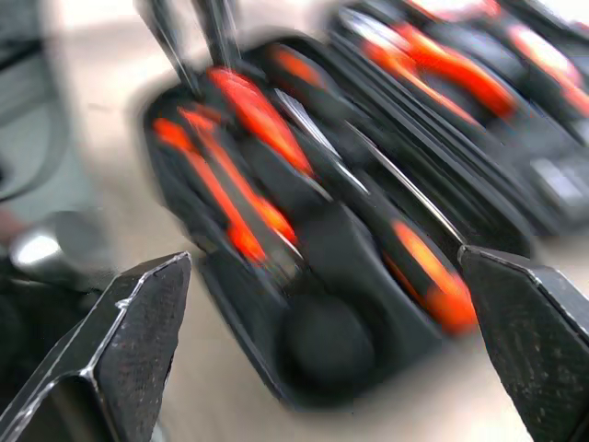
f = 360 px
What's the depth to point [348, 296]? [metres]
0.173 m
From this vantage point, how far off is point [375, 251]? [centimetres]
18.0 cm
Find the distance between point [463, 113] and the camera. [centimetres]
20.4 cm
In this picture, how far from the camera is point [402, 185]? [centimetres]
19.6 cm
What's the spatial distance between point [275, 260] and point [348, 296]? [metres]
0.042 m
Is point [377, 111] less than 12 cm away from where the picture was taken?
no
